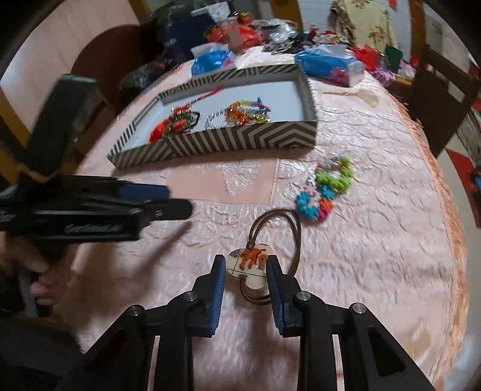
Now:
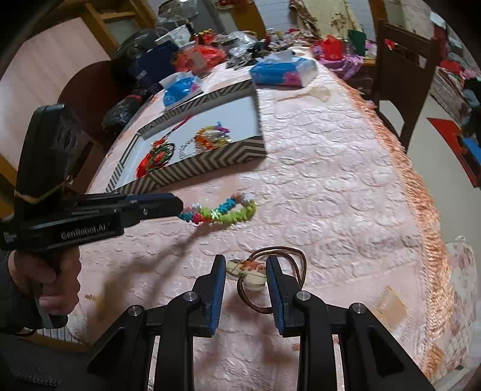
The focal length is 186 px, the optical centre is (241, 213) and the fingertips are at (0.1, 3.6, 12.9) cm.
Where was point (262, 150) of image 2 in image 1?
[311, 139]
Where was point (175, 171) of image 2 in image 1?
[198, 142]
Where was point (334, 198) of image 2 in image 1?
[385, 213]
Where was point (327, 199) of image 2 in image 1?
[379, 212]
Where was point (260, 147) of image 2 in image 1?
[311, 135]
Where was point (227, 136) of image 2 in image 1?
[267, 115]
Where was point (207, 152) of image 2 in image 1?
[244, 126]
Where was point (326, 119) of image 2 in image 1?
[376, 125]
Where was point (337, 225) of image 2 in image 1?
[388, 244]
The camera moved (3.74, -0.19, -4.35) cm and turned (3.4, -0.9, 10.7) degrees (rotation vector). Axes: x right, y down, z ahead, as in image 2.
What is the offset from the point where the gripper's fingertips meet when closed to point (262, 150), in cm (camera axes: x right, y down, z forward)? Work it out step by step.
Same point in image 1: (311, 139)
Lens distortion: too large to triangulate
Estimated depth ≈ 22.6 cm
Right of the camera ≈ 2.6 cm
Down from the camera ≈ -8.0 cm
From the fingertips = (right, down, depth) - fingertips = (2.6, -8.0, 22.6) - (0.1, 3.6, 12.9) = (2.5, -11.6, 9.7) cm
Between the fingers? no
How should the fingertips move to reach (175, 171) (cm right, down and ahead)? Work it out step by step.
Same point in image 1: (198, 142)
Lens distortion: too large to triangulate
Estimated depth ≈ 25.4 cm
Right of the camera ≈ -9.8 cm
Down from the camera ≈ -6.1 cm
From the fingertips = (right, down, depth) - fingertips = (-9.8, -6.1, 25.4) - (0.1, 3.6, 12.9) = (-9.9, -9.7, 12.5) cm
Between the fingers? no
